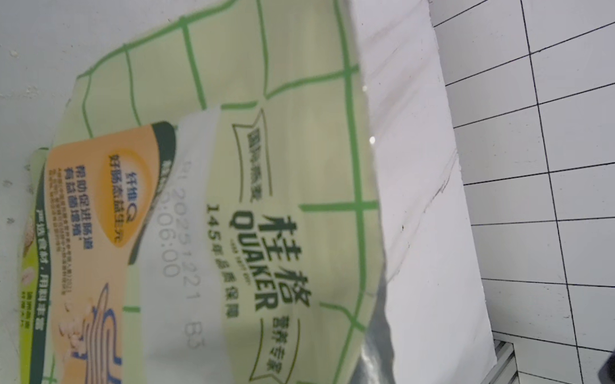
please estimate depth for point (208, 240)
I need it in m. 0.090
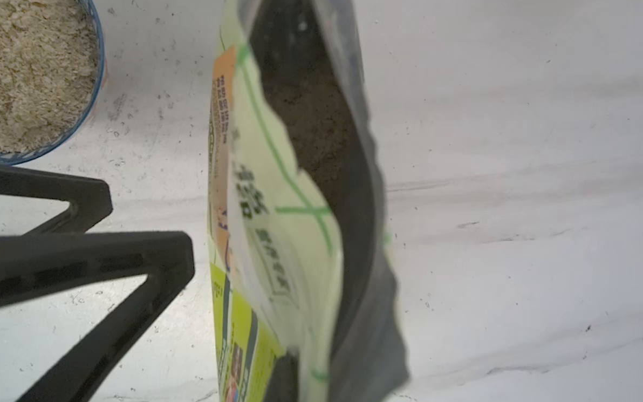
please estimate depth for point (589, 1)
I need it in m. 0.274
